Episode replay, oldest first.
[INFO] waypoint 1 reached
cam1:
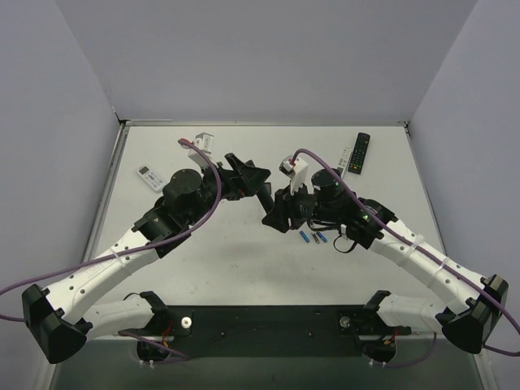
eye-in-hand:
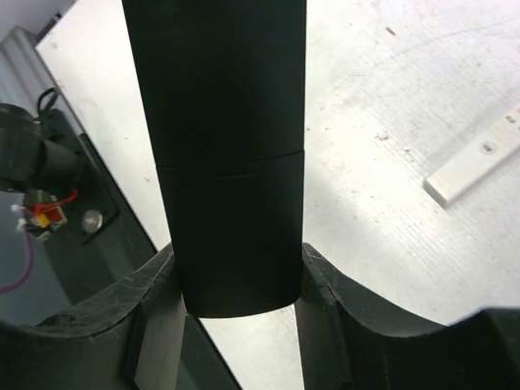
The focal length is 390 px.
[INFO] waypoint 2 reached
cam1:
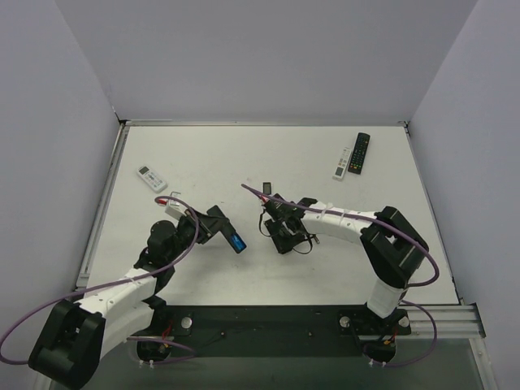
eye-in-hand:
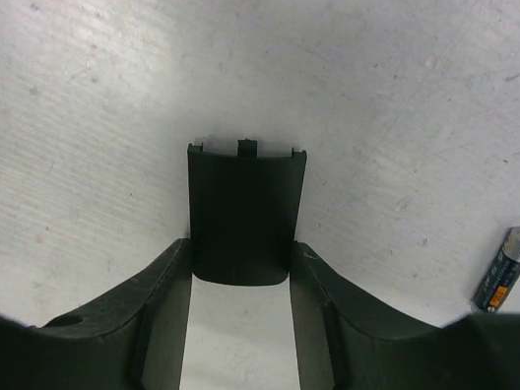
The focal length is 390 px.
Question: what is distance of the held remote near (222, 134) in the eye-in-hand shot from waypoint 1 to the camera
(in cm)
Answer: About 9.7 centimetres.

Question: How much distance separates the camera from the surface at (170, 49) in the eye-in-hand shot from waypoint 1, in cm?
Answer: About 8.6 centimetres.

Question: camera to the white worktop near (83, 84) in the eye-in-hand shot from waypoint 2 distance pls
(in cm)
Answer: About 11.8 centimetres.

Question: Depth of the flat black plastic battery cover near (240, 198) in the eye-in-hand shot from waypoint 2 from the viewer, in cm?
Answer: About 12.9 centimetres.

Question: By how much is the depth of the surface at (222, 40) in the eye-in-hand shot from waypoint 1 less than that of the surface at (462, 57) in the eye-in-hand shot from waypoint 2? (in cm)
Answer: 2.8 centimetres.

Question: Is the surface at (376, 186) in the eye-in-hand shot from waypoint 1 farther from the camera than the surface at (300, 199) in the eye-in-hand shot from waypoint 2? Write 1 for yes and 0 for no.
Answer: 1

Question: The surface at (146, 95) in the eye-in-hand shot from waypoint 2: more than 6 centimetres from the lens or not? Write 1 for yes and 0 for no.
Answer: 1

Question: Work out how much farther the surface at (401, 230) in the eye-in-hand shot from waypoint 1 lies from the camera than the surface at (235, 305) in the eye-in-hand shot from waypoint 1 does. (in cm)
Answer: About 23.7 centimetres.

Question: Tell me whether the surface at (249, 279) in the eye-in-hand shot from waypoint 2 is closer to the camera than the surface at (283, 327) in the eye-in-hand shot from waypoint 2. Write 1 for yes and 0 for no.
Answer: 1

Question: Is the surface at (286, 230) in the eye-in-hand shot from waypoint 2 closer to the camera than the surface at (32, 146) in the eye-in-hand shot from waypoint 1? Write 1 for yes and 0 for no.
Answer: 1

